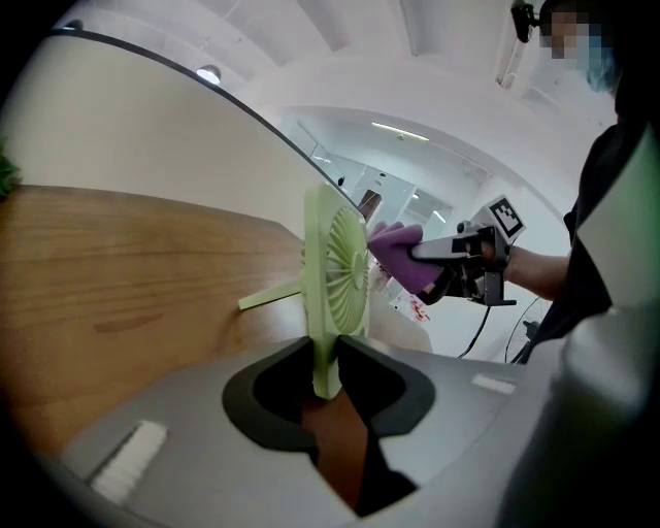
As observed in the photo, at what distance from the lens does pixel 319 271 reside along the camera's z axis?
0.325 feet

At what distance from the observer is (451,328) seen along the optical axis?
2.038m

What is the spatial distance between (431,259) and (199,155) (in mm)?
484

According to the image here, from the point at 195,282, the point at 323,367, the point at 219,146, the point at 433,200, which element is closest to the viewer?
the point at 323,367

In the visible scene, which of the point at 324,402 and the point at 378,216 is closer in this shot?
the point at 324,402

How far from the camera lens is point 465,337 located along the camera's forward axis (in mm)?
1783

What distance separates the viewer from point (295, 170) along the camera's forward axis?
0.490 m

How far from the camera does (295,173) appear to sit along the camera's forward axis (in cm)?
49.7

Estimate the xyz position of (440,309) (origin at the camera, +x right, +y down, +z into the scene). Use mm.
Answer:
(1937, 817, 2262)

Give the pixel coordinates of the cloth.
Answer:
(397, 254)

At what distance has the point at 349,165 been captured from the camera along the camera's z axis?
11.809ft

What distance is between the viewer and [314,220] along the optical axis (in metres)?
0.099

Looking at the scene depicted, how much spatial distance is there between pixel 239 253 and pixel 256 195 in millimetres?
280

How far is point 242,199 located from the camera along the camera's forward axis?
403 millimetres

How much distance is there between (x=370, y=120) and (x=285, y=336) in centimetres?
365.6

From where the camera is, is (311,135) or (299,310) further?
(311,135)

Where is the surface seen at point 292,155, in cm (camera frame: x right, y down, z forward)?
(-11.4, -34.7, 43.9)

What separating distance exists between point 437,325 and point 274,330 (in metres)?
3.053
